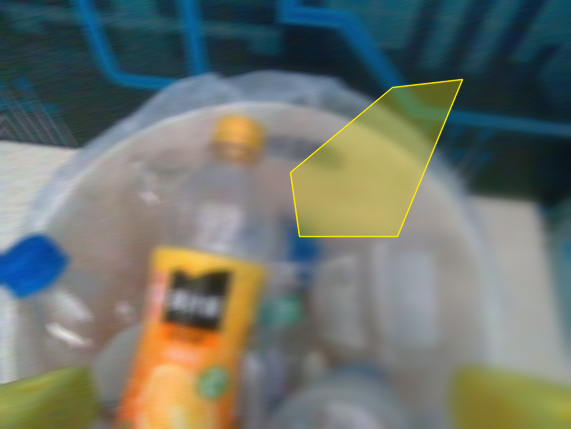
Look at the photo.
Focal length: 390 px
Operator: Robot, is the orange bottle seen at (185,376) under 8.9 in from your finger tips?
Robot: yes
